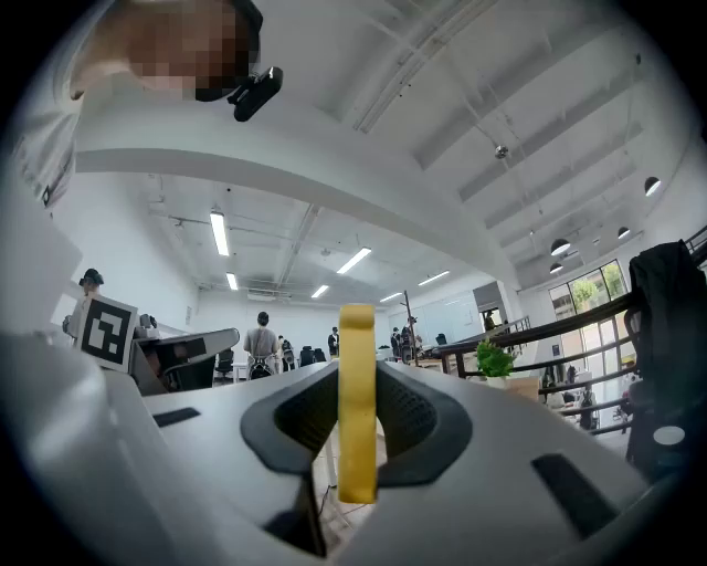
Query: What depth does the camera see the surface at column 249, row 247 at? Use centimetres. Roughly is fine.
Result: 372 centimetres
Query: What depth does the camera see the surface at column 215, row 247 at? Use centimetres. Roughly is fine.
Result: 342 centimetres
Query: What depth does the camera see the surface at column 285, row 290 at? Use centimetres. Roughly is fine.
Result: 615 centimetres
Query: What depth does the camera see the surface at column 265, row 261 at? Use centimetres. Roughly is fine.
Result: 441 centimetres
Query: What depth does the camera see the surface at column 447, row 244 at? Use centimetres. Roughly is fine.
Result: 202 centimetres
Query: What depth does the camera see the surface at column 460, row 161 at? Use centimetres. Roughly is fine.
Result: 237 centimetres
